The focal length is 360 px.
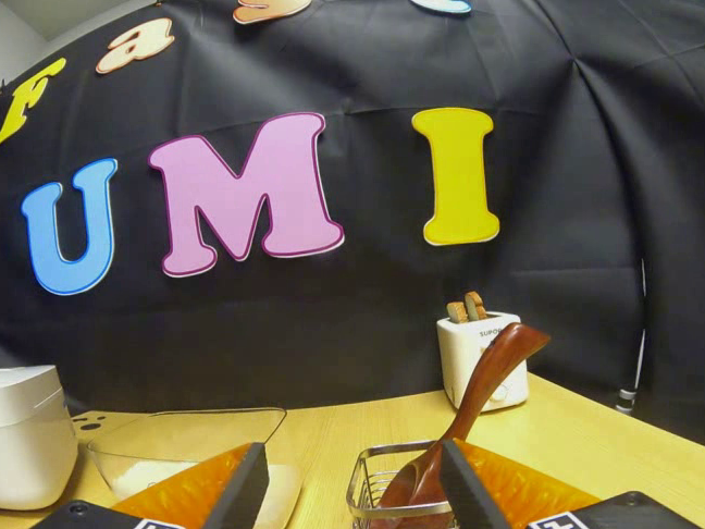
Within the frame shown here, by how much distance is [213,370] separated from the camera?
66.2 centimetres

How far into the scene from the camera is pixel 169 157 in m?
0.601

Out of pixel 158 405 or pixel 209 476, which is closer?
pixel 209 476

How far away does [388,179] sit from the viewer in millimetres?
631

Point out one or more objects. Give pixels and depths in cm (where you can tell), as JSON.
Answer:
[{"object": "dark brown wooden spoon", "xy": [469, 407], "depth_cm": 19.4}, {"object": "pale wooden counter", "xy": [600, 462], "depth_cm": 25.0}, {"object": "square wire-basket chopstick holder", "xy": [404, 527]}]

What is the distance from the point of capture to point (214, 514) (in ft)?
0.228

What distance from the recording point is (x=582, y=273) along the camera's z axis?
0.609m

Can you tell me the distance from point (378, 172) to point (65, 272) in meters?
0.721

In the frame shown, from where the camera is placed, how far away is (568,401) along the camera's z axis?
458 millimetres

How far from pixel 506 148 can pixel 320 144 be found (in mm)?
372

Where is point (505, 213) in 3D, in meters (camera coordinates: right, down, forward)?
(0.305, -0.121, 0.643)

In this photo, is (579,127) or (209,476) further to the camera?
(579,127)

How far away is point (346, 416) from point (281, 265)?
35.7cm

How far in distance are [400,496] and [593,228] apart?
0.687 m

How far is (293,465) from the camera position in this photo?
40.6cm

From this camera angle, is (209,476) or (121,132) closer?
(209,476)

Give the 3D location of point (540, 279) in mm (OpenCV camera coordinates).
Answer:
(384, 25, 636)

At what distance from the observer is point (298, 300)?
664mm
